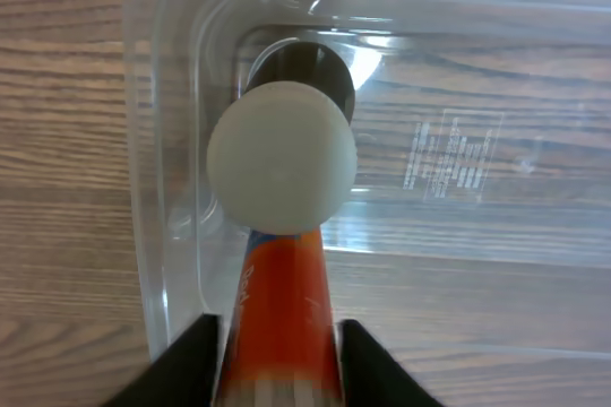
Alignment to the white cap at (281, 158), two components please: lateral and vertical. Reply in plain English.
To point right at the white cap at (281, 158), I need to shift 0.002 m right and 0.050 m up.

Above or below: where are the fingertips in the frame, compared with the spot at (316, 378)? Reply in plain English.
The fingertips appear above the spot at (316, 378) in the frame.

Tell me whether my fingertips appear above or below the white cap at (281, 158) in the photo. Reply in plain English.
In the photo, the fingertips are below the white cap at (281, 158).

